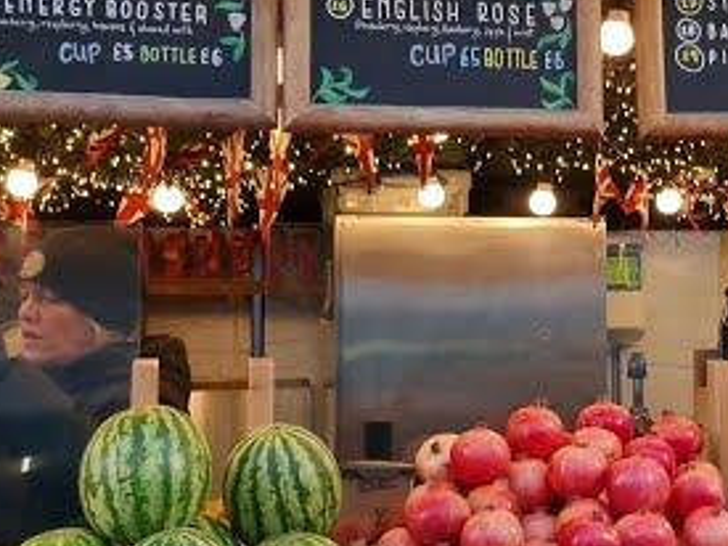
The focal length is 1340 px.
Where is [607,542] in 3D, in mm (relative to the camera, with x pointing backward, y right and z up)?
(-2812, 514, -570)

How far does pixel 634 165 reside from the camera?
867 centimetres

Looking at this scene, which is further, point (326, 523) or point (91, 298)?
point (91, 298)

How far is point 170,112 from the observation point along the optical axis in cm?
339

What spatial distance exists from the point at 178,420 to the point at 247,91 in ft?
2.83

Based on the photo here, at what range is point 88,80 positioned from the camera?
3.38 metres

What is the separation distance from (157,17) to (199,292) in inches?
274

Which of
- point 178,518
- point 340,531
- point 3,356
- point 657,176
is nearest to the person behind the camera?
point 178,518

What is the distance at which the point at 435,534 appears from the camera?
3043mm

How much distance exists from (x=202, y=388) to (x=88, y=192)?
5.92 feet

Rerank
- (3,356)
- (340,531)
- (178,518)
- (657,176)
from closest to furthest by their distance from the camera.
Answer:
(178,518)
(340,531)
(3,356)
(657,176)

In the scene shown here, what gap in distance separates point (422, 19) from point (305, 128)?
1.38 feet

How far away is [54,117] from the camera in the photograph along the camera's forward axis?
3.36m

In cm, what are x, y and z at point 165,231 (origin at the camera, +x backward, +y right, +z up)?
(-1019, -144, 30)

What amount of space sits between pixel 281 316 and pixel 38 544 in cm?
749

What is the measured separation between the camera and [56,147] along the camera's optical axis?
24.7ft

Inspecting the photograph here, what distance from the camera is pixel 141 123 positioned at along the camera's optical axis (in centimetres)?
339

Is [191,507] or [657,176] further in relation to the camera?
[657,176]

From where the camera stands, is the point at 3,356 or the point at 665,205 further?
the point at 665,205

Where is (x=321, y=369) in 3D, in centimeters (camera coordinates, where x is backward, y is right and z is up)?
(-1012, -30, -72)

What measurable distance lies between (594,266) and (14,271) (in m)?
3.53

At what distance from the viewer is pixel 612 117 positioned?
22.8 ft

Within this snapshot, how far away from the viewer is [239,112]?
3406 millimetres
